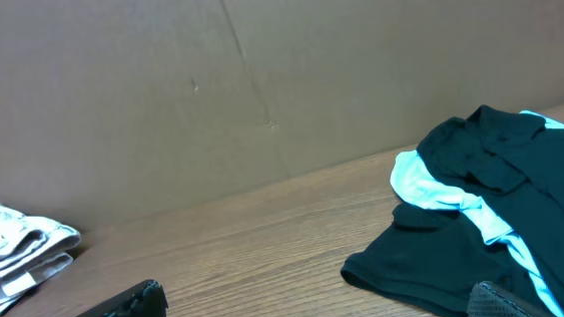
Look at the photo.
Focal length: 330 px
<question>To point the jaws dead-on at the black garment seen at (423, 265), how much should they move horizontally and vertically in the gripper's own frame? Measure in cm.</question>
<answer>right by 10.7, down by 14.6</answer>
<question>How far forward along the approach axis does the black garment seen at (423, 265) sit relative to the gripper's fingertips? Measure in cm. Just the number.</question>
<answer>19.3</answer>
